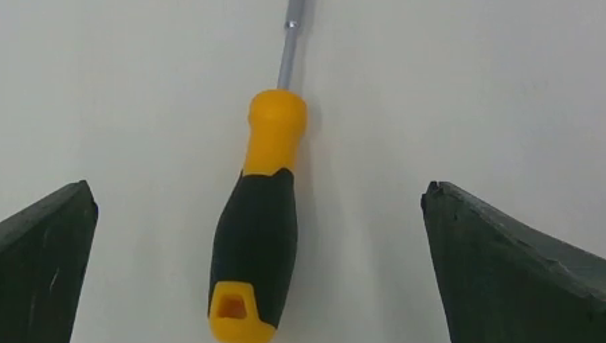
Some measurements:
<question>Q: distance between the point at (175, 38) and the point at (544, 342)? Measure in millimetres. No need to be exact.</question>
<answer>around 246 mm</answer>
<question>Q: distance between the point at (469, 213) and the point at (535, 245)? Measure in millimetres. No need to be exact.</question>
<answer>around 20 mm</answer>
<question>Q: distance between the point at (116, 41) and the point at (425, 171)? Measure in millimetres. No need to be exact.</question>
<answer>around 170 mm</answer>
